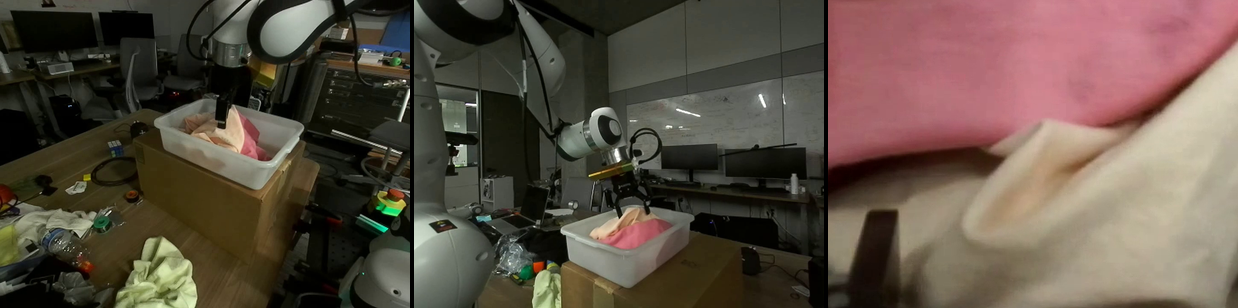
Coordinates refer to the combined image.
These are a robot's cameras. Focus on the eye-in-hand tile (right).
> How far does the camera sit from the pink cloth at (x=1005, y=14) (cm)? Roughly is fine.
17 centimeters from the camera.
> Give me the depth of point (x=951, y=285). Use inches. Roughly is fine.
Somewhere near 6 inches.
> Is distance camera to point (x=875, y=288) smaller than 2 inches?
no
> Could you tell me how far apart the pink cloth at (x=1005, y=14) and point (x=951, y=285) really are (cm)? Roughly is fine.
7 centimeters
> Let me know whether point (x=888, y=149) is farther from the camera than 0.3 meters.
no
